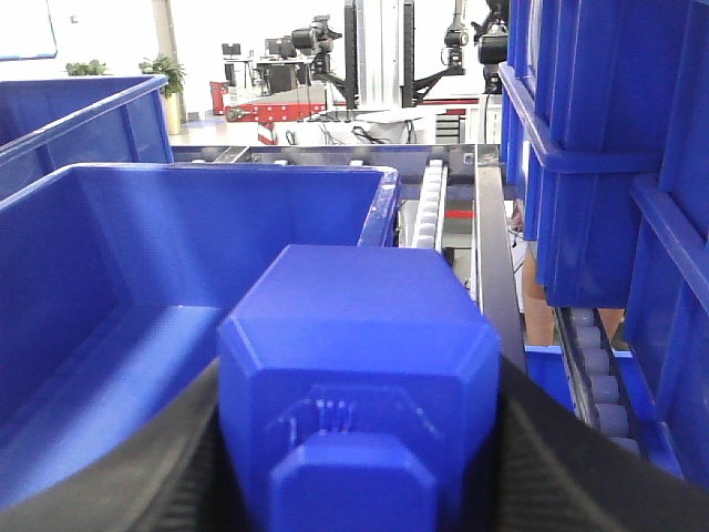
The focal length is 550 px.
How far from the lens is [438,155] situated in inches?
40.29

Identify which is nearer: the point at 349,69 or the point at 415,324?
the point at 415,324

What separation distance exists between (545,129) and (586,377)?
10.14 inches

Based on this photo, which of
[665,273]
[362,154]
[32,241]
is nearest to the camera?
[665,273]

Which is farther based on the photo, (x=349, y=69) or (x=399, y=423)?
(x=349, y=69)

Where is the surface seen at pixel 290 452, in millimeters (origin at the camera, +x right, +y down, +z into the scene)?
(-9, 29, 79)

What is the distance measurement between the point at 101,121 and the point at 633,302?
0.76 m

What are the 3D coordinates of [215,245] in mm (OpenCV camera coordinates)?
(-149, -4, 588)

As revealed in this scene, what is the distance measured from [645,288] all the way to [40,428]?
548 mm

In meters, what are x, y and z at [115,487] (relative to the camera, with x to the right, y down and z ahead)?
(-0.030, 0.030, 0.069)

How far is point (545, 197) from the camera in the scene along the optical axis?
55.8 cm

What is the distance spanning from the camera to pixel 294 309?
0.09m

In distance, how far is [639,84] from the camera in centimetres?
48.3

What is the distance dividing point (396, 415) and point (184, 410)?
35mm

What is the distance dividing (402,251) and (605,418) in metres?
0.42

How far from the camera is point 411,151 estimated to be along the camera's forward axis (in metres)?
1.03

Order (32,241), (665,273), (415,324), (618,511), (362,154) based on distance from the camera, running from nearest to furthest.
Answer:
(618,511)
(415,324)
(665,273)
(32,241)
(362,154)

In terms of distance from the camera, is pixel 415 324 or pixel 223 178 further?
pixel 223 178

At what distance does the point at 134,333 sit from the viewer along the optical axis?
597 millimetres

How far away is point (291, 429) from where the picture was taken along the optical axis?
0.08 m

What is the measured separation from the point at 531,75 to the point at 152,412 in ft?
2.05

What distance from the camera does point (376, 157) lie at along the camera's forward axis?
1047 millimetres

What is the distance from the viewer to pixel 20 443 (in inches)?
18.28
